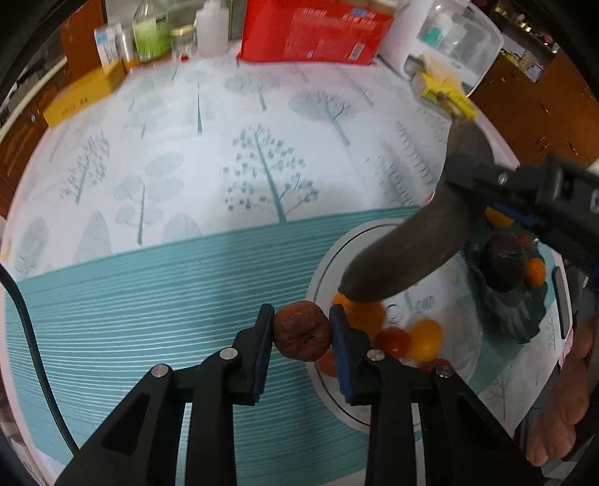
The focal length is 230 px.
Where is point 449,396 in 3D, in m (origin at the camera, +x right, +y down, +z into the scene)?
(0.048, 0.045, 0.050)

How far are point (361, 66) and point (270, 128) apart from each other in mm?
321

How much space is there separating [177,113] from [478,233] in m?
0.405

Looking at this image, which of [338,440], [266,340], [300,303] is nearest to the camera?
[266,340]

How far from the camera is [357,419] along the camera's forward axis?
141 millimetres

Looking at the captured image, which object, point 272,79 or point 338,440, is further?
point 272,79

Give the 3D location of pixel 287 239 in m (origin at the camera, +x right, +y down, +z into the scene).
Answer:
(-0.009, -0.011, 0.185)

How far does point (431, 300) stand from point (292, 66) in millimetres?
409

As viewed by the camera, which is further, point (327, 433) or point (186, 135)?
point (186, 135)

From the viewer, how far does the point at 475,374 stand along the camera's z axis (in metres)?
0.166

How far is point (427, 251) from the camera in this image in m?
0.095

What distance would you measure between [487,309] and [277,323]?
249 mm

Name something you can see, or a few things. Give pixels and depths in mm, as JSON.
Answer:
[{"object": "brown wrinkled round fruit", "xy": [302, 331], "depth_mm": 103}]

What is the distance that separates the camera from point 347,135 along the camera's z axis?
24.6 centimetres

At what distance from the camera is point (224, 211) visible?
185 mm

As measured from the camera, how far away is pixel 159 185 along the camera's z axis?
0.605 feet

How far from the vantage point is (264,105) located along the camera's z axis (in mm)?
245

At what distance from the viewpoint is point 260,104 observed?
24.6 cm
